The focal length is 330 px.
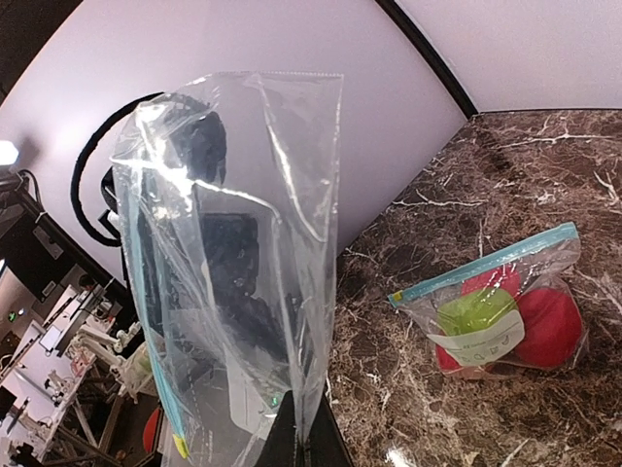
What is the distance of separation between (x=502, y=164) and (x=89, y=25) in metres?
0.98

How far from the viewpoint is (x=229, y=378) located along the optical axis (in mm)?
121

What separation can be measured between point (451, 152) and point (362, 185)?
24.1cm

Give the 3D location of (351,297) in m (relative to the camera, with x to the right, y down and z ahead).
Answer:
(0.096, 0.122, 0.636)

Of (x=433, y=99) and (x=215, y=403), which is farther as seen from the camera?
(x=433, y=99)

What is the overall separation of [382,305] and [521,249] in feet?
1.12

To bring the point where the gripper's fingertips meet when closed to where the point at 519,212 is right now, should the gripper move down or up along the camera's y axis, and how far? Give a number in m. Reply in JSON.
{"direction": "up", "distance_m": 0.086}

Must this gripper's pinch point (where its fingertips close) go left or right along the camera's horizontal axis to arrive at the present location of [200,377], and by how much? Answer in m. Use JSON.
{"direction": "left", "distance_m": 0.043}

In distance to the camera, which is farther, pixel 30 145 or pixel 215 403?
pixel 30 145

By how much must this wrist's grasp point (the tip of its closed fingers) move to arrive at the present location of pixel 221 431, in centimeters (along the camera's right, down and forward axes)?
(-3.7, 3.7, 3.6)

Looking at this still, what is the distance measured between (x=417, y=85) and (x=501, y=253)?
701 mm

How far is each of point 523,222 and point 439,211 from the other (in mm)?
204

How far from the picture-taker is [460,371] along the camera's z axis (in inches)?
13.43

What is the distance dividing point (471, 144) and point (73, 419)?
436.0 centimetres

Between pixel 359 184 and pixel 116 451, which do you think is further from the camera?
pixel 116 451

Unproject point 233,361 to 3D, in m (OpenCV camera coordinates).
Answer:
(-0.026, 0.048, 0.118)

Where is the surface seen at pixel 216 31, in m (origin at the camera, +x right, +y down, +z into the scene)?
(-0.200, -0.474, 0.664)

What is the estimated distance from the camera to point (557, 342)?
0.736ft

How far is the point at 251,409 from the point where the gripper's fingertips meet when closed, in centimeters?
3.6

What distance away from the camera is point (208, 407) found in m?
0.13

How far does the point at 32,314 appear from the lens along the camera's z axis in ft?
10.92

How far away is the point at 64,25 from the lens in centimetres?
56.8

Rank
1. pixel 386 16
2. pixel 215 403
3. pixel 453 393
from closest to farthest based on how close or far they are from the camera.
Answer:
1. pixel 215 403
2. pixel 453 393
3. pixel 386 16

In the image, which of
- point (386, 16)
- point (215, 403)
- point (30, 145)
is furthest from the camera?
point (386, 16)

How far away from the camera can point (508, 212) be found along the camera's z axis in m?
0.46

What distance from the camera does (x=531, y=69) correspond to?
0.53 meters

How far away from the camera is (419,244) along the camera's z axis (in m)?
0.59
